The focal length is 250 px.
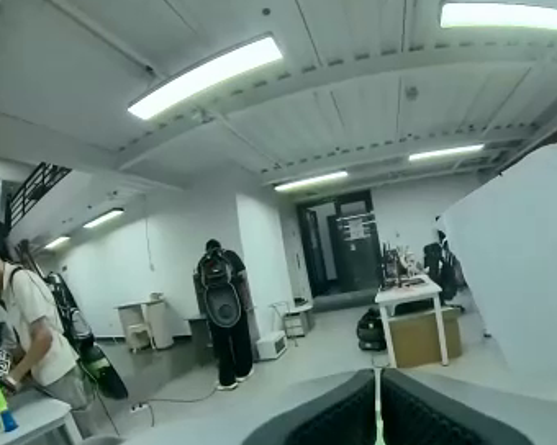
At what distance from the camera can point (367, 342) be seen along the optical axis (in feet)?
8.259

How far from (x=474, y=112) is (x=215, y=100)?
3194 mm

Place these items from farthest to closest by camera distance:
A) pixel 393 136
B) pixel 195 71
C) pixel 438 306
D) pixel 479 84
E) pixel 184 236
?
pixel 184 236 → pixel 393 136 → pixel 479 84 → pixel 438 306 → pixel 195 71

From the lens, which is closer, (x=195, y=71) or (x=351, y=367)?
(x=195, y=71)

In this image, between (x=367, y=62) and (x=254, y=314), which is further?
(x=254, y=314)

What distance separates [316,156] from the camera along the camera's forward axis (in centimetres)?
400.2

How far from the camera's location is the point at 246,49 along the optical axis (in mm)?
1380

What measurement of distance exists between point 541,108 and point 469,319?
3.357 m

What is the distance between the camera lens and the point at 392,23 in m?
1.513

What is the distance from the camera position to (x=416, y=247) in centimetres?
417.7

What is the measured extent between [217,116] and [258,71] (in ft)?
1.760

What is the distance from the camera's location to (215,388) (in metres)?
2.506

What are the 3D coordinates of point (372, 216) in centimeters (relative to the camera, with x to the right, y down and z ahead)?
(181.4, -14.0, 461.5)

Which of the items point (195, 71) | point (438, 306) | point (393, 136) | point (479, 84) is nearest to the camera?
point (195, 71)

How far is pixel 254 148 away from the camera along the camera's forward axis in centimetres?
351.8

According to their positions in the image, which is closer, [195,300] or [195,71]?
[195,71]

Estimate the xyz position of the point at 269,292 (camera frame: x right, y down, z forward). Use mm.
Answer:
(-174, 1100, 3963)

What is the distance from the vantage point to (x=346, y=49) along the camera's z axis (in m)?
1.841

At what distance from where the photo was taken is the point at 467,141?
10.311 ft

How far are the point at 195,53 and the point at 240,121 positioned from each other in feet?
3.612

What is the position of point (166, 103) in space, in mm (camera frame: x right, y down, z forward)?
(-822, -825, 1749)

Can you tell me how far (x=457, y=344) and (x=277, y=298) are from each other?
115.60 inches

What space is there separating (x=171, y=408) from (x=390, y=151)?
4421 millimetres
